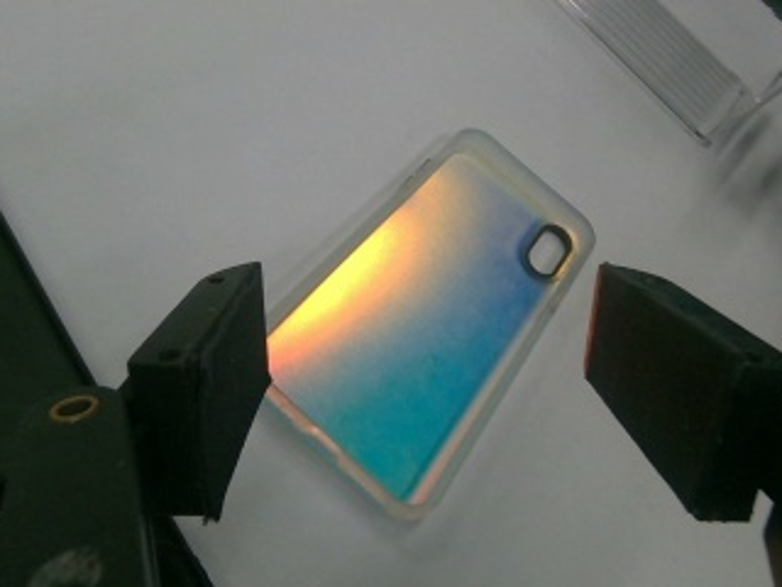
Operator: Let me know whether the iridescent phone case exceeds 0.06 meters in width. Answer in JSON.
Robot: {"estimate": true}
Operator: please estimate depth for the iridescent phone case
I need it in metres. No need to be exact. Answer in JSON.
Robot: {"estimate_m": 0.18}
